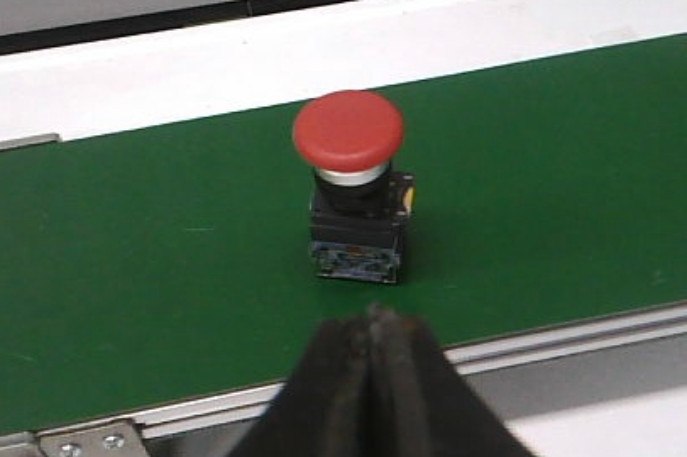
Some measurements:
Query: I'm wondering whether the red button is less wide than 7 cm.
Result: Yes
Query: what is distance between the red button at <349, 131> and the green conveyor belt at <63, 283>
Round it.
Result: 15 cm
Query: The green conveyor belt and the red button: which of them is farther from the lens?
Result: The green conveyor belt
